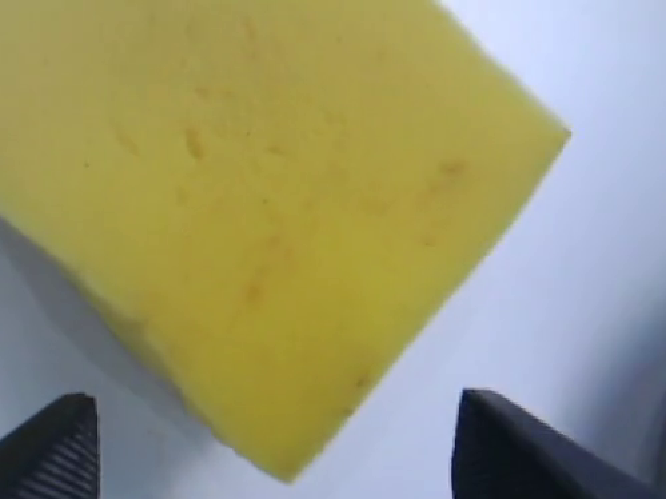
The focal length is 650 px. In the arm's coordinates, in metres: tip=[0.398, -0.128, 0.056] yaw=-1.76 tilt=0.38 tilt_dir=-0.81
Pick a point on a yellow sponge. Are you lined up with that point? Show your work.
Yellow sponge: at (267, 180)
Going straight down, the gripper lands at: (260, 436)
Offset right in the image ≈ 0.002 m
Offset up in the image ≈ 0.053 m
Image right, in the arm's axes = (cos(yaw), sin(yaw)) = (cos(-1.76), sin(-1.76)) = (-0.188, -0.982)
Image up, in the arm's axes = (-sin(yaw), cos(yaw)) = (0.982, -0.188)
Move = offset right × image right + offset up × image up = 0.002 × (-0.188, -0.982) + 0.053 × (0.982, -0.188) = (0.052, -0.012) m
New position = tip + move = (0.398, -0.128) + (0.052, -0.012) = (0.450, -0.140) m
Distance to move = √(0.052² + (-0.012)²) = 0.053 m
Lined up (within 0.02 m)? 0.053 ≥ 0.02, so no
